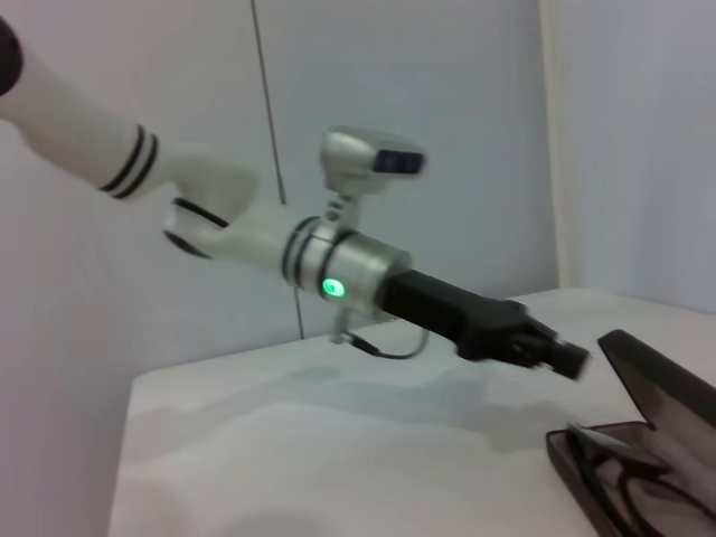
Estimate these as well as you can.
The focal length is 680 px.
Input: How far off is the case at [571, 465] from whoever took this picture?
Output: 41.7 centimetres
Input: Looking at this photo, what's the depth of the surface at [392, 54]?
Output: 81.3 centimetres
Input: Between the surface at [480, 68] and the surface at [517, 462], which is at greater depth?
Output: The surface at [480, 68]
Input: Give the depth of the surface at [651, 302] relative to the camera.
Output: 80.5 centimetres
